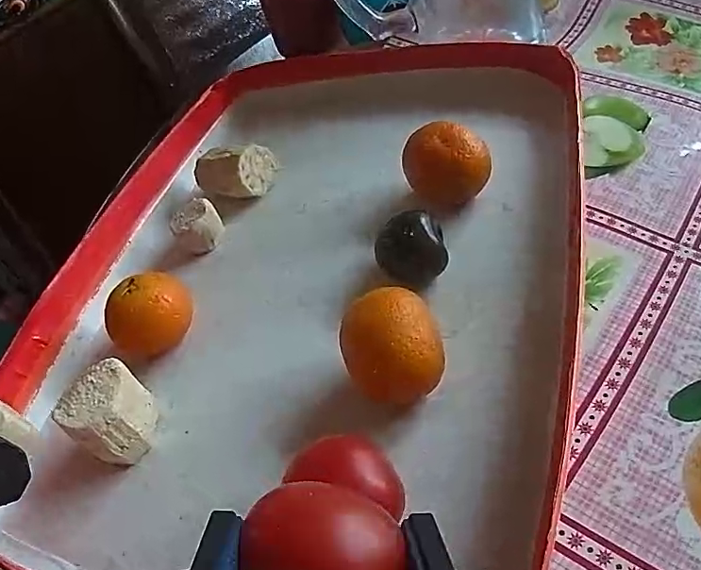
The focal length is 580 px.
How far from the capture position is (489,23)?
12.06 inches

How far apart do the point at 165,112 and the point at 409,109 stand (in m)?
0.485

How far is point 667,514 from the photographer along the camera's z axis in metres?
0.133

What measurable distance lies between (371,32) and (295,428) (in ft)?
0.818

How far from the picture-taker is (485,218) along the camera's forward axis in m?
0.231

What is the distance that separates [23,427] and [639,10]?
16.75 inches

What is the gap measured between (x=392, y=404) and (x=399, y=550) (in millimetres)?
77

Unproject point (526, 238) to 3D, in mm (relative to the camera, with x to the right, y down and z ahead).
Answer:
(68, -19, 217)

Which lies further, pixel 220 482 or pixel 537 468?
pixel 220 482

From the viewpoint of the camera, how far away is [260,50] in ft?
1.835

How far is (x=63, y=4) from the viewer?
929 millimetres

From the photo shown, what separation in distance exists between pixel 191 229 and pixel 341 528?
181mm

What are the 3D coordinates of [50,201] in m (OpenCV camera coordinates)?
(-0.619, -0.194, 1.093)

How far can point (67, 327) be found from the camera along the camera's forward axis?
0.760 feet

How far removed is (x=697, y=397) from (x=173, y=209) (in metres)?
0.252

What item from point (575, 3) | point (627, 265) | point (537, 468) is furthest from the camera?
point (575, 3)

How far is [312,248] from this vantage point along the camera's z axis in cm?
24.4

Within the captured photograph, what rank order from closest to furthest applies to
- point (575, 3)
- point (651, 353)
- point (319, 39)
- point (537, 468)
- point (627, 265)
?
1. point (537, 468)
2. point (651, 353)
3. point (627, 265)
4. point (575, 3)
5. point (319, 39)

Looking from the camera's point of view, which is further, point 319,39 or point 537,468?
point 319,39

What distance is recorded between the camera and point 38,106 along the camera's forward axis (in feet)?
3.224

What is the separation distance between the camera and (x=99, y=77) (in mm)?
1018

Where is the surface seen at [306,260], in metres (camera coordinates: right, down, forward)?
(-0.018, -0.010, 0.239)

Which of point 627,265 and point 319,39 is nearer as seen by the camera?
point 627,265
